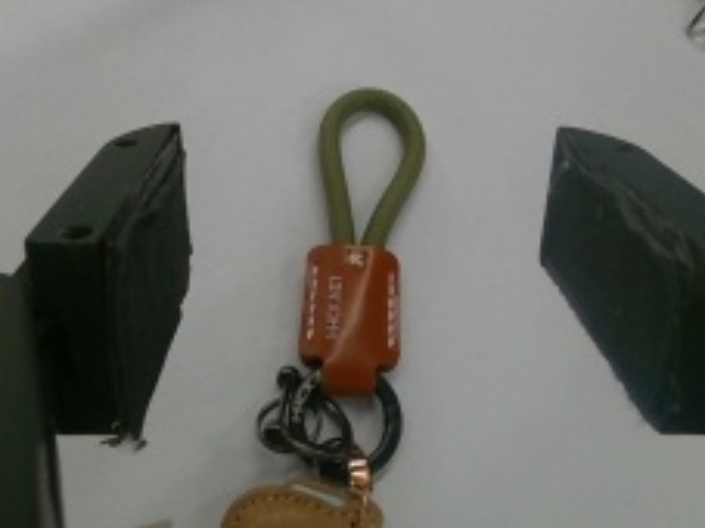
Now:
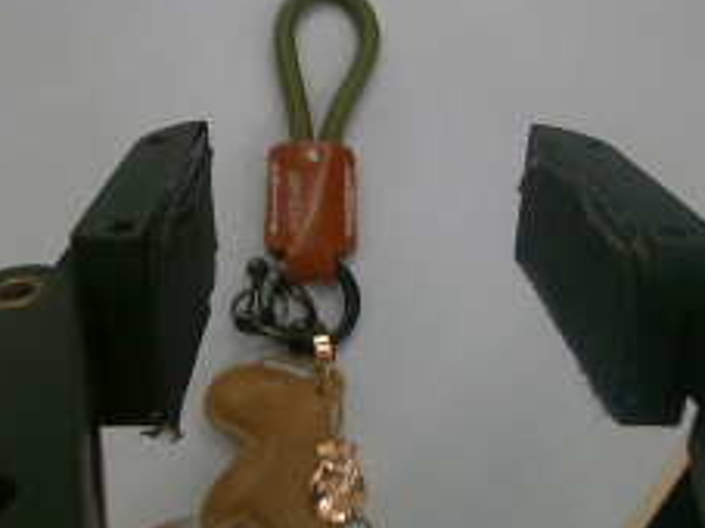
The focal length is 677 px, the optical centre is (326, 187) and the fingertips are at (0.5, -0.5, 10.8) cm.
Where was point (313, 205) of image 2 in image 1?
[354, 311]
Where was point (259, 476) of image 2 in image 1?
out of view
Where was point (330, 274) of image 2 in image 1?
[370, 390]
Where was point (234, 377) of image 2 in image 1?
[257, 501]
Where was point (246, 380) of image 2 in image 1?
[271, 506]
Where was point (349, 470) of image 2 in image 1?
out of view
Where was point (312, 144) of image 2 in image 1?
[354, 248]
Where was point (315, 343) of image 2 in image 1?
[350, 467]
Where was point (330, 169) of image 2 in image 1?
[373, 274]
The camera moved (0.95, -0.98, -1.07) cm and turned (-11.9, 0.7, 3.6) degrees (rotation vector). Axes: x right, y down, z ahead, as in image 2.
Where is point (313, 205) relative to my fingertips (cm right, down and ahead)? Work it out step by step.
Same point in image 1: (354, 311)
Lens distortion: small
Without the rotation = (354, 311) rotated by (11.9, -0.7, -3.6) degrees = (349, 167)
Parallax in y = 167 - 205 = -38 px
Pixels from centre = 167 - 187 = -20 px
Depth = (focal length * move down - pixels from centre * move ahead) / parallax = (677 * (-0.98) - (-20) * (-1.07)) / (-38) = (-663.46 - 21.4) / (-38) = -684.86 / (-38) = 18.0 cm
Right of the camera = (x - centre x) * depth / focal length = (313 - 326) * 18.0 / 677 = -0.3 cm
Down from the camera = (y - centre y) * depth / focal length = (205 - 187) * 18.0 / 677 = 0.5 cm
From the fingertips = (right, down, depth) - fingertips = (-0.3, 0.5, 18.0) - (0.5, -0.5, 10.8) = (-0.8, 1.0, 7.2) cm
Between the fingers? no
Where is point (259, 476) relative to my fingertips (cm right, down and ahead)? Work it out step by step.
Same point in image 1: out of view, so can't triangulate
Depth by eye ≈ 16.3 cm
Right of the camera = (x - centre x) * depth / focal length = (259 - 326) * 16.3 / 677 = -1.6 cm
Down from the camera = (y - centre y) * depth / focal length = (476 - 187) * 16.3 / 677 = 7.0 cm
From the fingertips = (right, down, depth) - fingertips = (-1.6, 7.0, 16.3) - (0.5, -0.5, 10.8) = (-2.1, 7.5, 5.5) cm
Between the fingers? no
